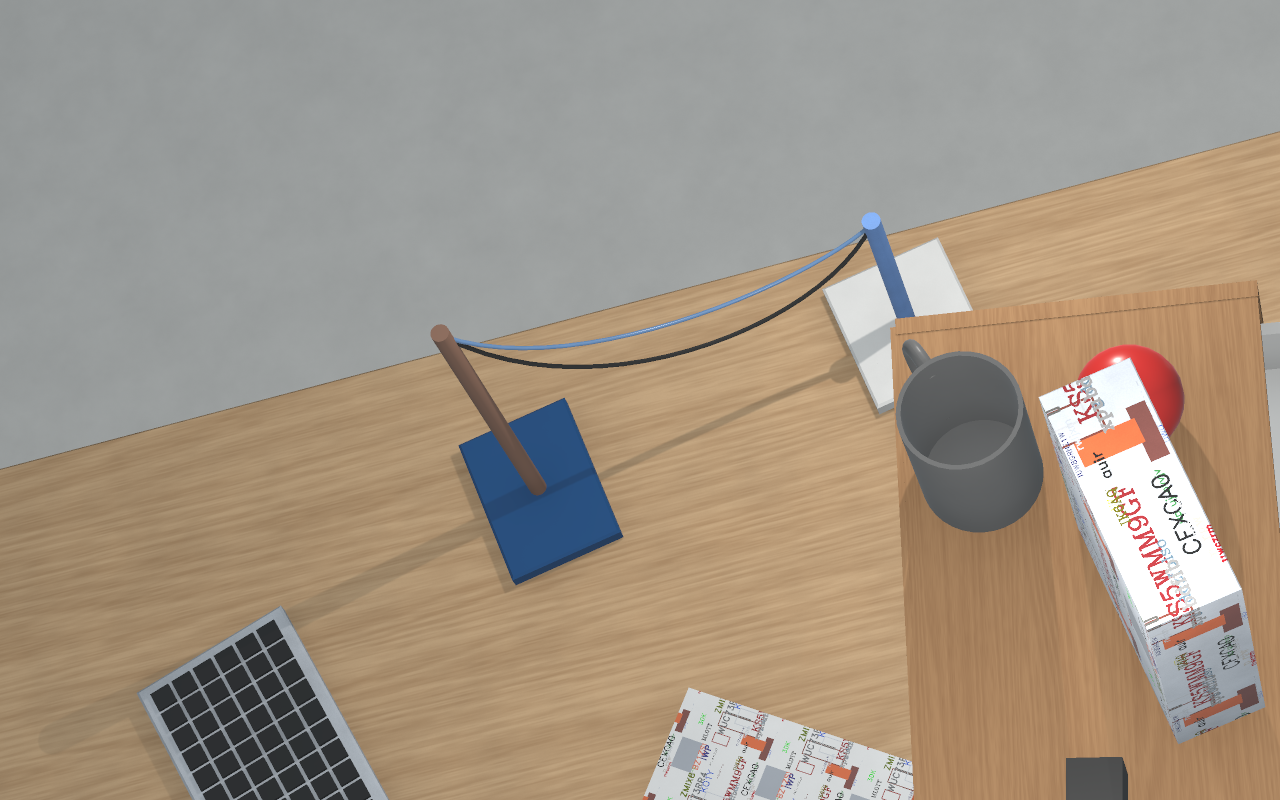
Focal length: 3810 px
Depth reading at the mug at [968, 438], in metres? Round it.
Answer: ~2.4 m
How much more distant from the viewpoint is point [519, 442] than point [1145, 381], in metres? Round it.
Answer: ~0.5 m
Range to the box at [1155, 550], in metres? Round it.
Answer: ~2.1 m
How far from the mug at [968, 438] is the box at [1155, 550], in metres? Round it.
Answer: ~0.3 m
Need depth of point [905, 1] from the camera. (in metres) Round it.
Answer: ~3.7 m
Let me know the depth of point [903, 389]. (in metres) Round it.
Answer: ~2.3 m
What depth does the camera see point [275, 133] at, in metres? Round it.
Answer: ~3.8 m
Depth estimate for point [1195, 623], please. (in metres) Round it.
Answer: ~2.1 m
